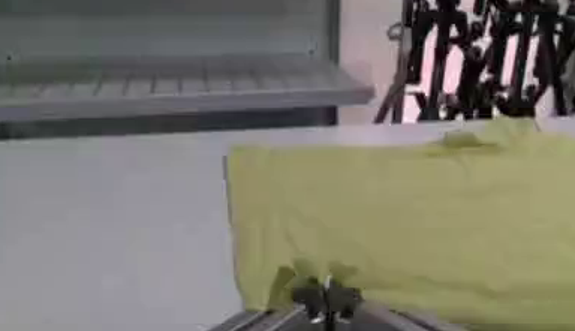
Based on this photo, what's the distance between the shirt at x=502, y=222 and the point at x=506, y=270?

About 7.4 cm.

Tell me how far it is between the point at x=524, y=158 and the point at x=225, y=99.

About 64.0 cm.

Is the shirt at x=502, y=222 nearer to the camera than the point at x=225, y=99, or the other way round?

The shirt at x=502, y=222.

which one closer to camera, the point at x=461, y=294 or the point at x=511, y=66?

The point at x=461, y=294.

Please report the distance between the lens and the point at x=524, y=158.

About 55.1 cm.

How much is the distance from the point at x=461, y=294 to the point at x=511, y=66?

About 117.1 cm.

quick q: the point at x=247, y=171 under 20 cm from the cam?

No.

